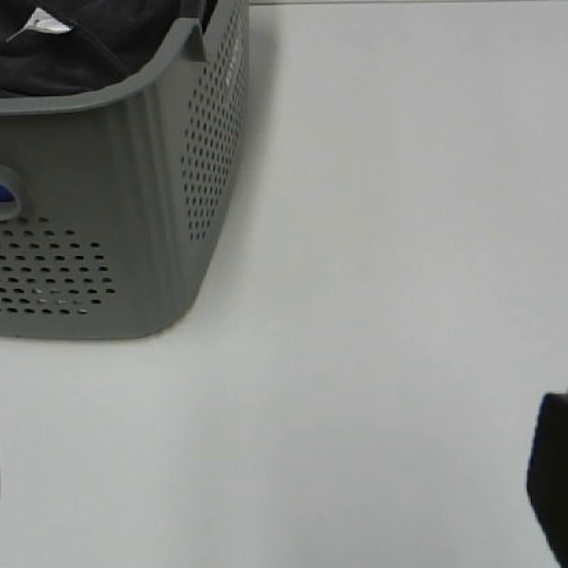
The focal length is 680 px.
Question: In this wrist-cam shot, is the white tag seen at column 41, row 24 on the left or the right side of the fingers?
Answer: left

Question: how far forward must the claw go to be level with the white tag seen at column 41, row 24
Answer: 34.2 cm

Question: How far left or right of the fingertips is the grey perforated plastic basket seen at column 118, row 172?
Answer: left: 6.4 cm

